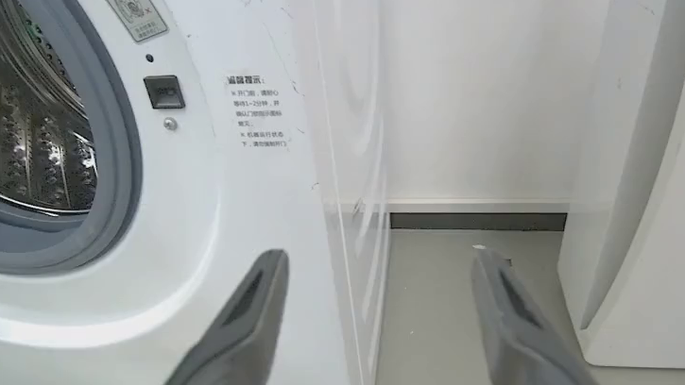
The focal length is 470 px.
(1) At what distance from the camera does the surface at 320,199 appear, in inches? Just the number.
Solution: 12.8
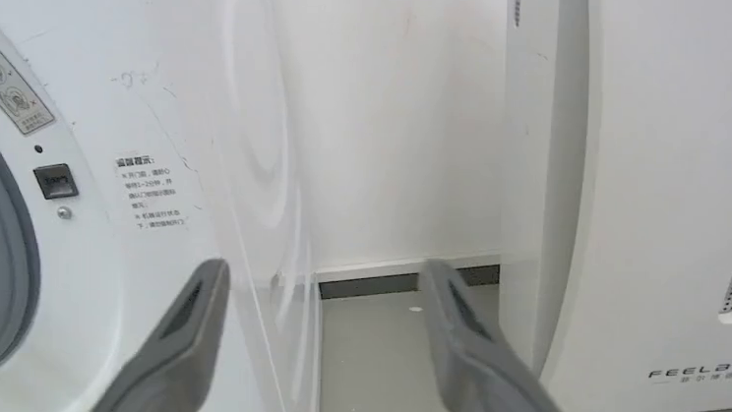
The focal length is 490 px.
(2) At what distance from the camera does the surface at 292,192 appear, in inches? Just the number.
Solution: 28.1
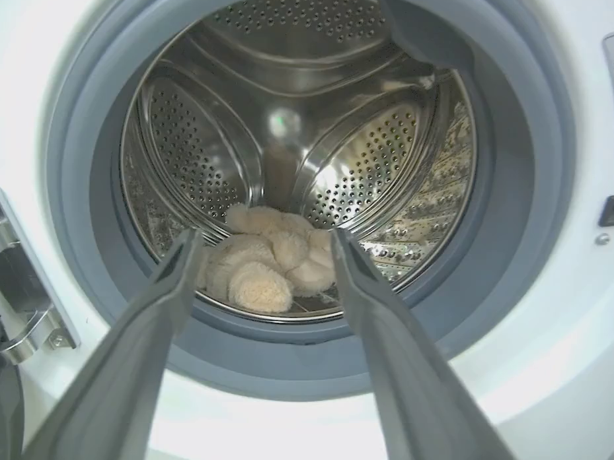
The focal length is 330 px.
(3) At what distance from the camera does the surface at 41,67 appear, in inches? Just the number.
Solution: 6.0
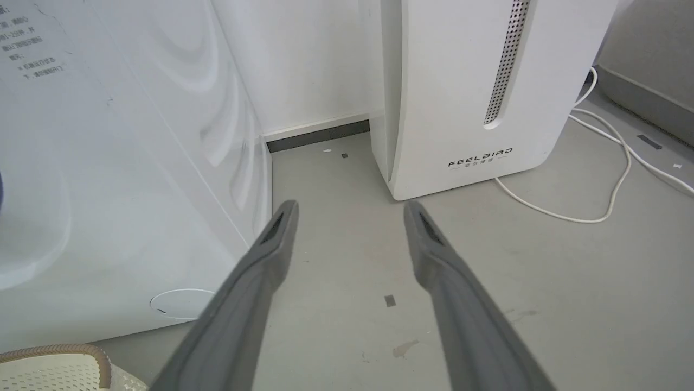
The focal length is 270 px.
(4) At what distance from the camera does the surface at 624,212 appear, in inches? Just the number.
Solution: 20.9
